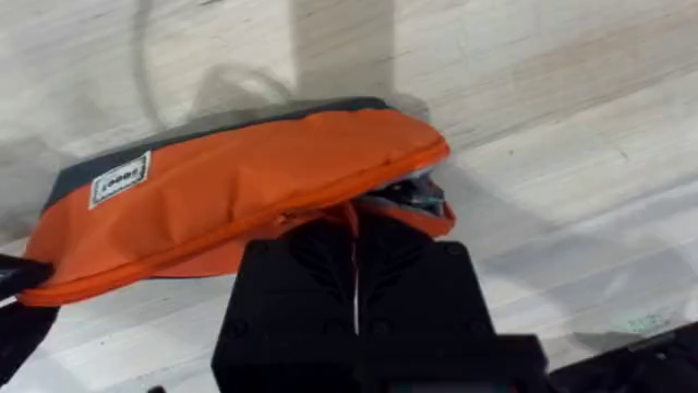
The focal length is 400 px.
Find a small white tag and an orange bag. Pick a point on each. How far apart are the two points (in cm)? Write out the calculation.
Small white tag: pixel (127, 175), depth ≈ 21.1 cm
Orange bag: pixel (156, 212), depth ≈ 19.4 cm
Difference across the image ≈ 3.1 cm
Depth difference = 21.1 - 19.4 = 1.7 cm
Distance = √(difference across the image² + depth difference²) = √(3.1² + 1.7²) = 3.5 cm
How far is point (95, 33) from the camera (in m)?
0.215
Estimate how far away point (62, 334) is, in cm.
28.9
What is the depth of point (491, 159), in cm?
27.6
